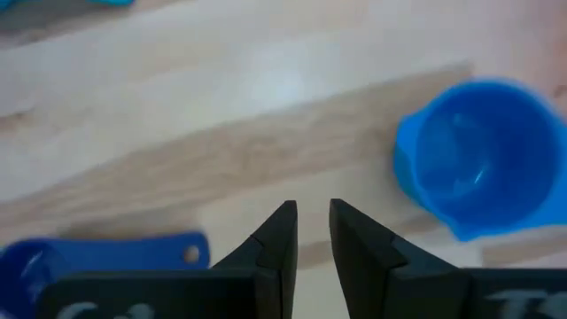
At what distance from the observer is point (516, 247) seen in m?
0.17

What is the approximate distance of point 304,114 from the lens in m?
0.20

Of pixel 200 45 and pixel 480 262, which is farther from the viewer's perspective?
pixel 200 45

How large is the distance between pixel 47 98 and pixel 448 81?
0.30m

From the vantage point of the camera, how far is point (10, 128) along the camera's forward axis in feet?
0.76

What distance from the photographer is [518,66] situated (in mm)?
181

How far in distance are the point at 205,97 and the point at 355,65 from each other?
0.11 meters

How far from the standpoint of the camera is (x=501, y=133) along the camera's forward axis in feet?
0.55

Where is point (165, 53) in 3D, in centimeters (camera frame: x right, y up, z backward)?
(-9.1, 8.2, -21.6)

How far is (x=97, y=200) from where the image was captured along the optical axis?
21.9 cm

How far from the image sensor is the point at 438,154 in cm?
18.5

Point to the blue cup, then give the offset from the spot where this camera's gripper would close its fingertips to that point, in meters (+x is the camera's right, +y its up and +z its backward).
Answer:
[475, 168], offset (0.110, 0.015, -0.071)

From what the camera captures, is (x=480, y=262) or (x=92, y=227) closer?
(x=480, y=262)

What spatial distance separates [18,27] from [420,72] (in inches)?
12.05

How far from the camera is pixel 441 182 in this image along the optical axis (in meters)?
0.18

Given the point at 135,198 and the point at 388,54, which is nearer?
the point at 388,54

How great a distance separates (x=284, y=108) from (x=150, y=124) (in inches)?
4.04

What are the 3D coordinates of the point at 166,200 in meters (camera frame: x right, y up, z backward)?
(-0.087, -0.028, -0.210)
